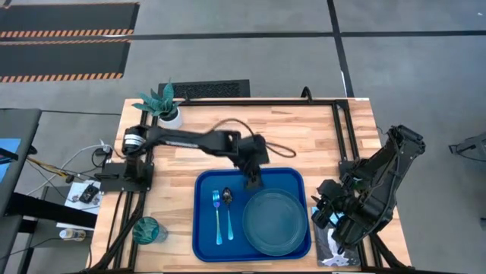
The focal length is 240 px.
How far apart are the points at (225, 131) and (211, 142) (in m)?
0.06
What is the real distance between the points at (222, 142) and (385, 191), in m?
0.44
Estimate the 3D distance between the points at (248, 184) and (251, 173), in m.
0.05
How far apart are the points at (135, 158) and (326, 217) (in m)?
0.62
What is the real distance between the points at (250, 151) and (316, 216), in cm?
26.2
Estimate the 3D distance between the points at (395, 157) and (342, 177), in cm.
16.3
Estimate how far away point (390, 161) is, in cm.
61.7
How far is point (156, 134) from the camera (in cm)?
66.5
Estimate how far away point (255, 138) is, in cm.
72.8
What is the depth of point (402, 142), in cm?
61.1
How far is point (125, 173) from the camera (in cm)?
88.0
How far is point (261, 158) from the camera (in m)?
0.79
